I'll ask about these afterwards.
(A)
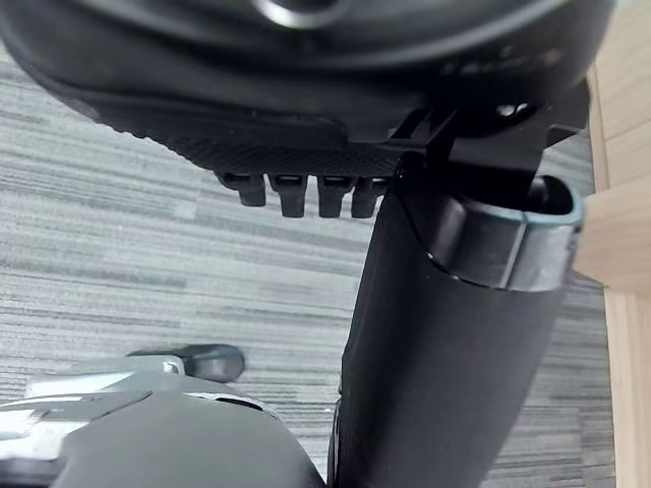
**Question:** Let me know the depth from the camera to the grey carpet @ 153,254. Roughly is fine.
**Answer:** approx. 21 inches

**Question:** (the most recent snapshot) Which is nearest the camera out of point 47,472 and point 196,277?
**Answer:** point 47,472

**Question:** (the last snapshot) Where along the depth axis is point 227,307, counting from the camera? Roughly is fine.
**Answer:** approx. 22 inches

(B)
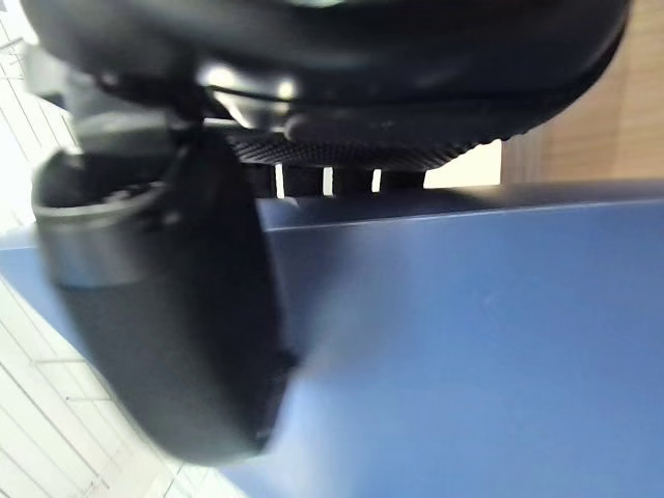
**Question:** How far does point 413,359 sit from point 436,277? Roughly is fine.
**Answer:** approx. 1 inch

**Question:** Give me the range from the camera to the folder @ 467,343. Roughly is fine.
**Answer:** approx. 3 inches

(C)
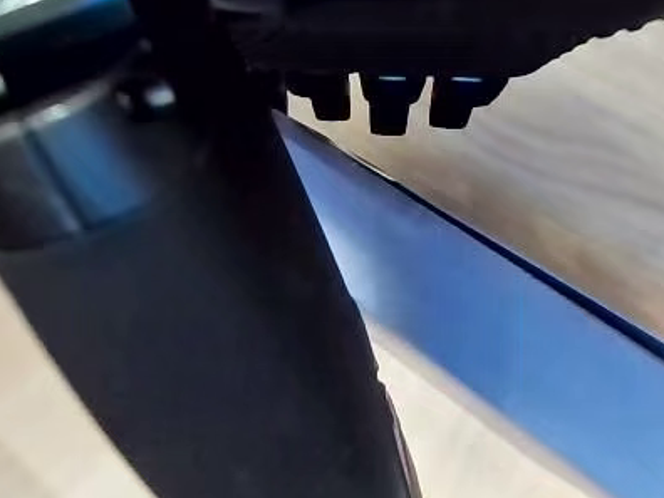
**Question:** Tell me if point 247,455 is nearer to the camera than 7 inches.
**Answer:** yes

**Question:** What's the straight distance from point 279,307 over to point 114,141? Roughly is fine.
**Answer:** approx. 1 inch

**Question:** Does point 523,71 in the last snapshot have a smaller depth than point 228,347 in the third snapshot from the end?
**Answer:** yes

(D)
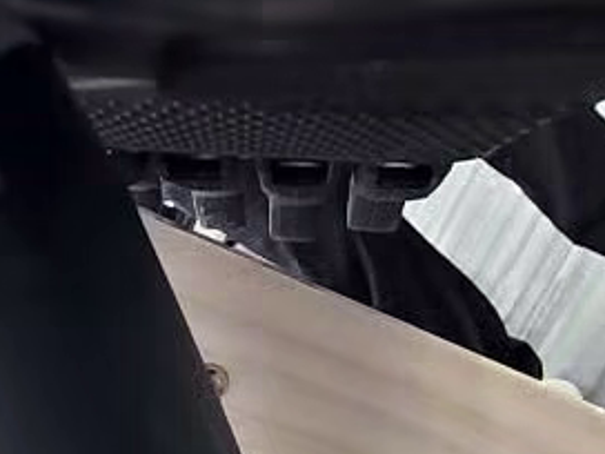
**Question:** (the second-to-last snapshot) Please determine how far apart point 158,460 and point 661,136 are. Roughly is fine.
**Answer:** approx. 7 inches

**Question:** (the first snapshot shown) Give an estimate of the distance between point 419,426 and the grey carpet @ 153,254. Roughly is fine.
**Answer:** approx. 23 inches

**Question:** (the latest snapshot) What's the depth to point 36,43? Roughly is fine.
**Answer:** approx. 2 inches

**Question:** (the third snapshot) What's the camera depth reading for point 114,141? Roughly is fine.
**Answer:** approx. 2 inches

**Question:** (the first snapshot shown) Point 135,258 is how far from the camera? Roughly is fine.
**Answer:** approx. 21 inches

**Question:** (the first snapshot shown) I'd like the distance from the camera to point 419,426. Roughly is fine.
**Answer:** approx. 2 inches

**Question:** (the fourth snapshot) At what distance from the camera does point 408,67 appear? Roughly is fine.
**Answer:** approx. 3 inches

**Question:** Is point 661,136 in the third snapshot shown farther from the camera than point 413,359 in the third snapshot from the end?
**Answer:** yes

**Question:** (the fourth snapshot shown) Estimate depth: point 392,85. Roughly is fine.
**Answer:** approx. 3 inches

